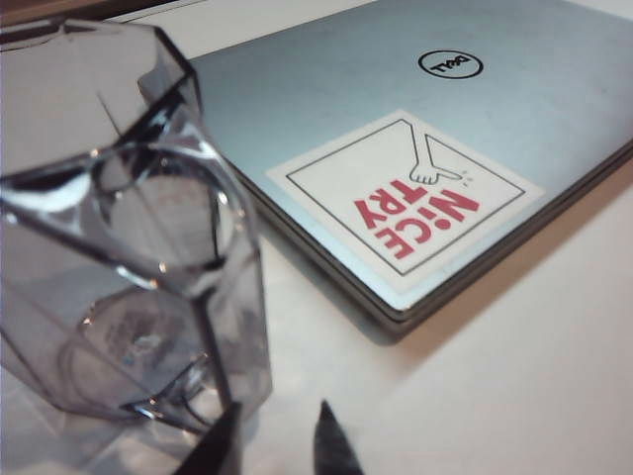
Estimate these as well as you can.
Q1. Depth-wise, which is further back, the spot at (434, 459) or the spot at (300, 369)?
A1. The spot at (300, 369).

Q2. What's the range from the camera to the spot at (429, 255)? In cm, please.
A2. 17.4 centimetres.

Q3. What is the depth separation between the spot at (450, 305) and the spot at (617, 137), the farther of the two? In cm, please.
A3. 4.7 centimetres.

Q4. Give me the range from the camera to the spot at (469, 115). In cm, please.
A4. 24.4 centimetres.

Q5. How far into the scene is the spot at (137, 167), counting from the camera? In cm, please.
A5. 8.4 centimetres.

